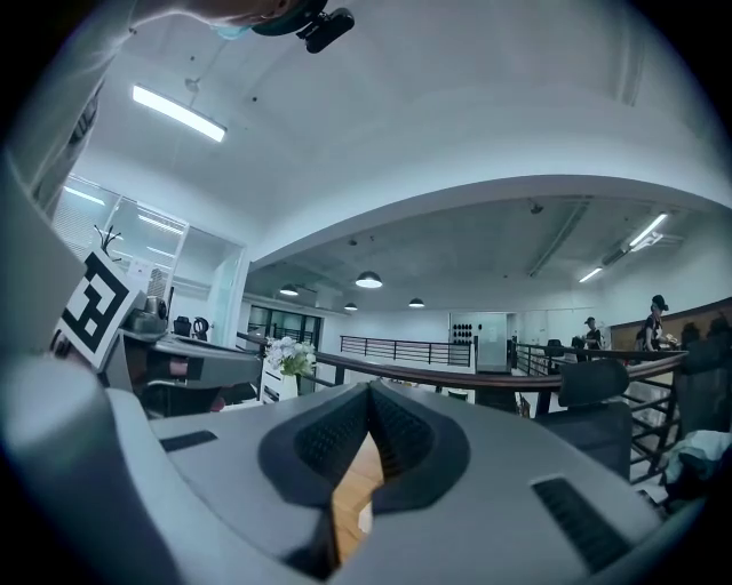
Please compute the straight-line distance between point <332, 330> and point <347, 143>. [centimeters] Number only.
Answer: 610
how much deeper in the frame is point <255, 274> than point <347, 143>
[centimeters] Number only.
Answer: 288
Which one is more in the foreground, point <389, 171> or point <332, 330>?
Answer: point <389, 171>
